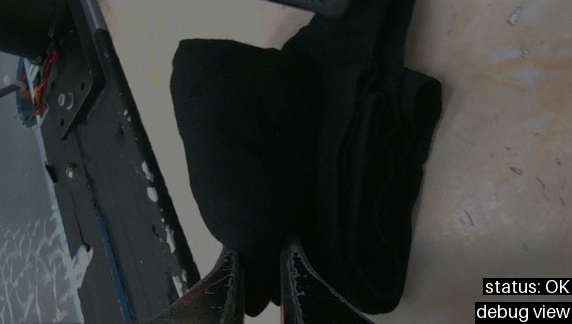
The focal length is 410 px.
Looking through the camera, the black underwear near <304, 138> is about 14.4 centimeters away.
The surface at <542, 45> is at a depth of 12.2 centimeters.
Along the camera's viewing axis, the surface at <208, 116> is 13.8 centimeters out.
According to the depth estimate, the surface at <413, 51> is 14.8 centimeters from the camera.
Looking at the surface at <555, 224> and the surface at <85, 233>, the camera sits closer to the surface at <555, 224>.
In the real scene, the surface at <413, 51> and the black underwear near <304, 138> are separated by 5.0 centimeters, point to point.
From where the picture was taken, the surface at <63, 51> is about 32.6 centimeters away.
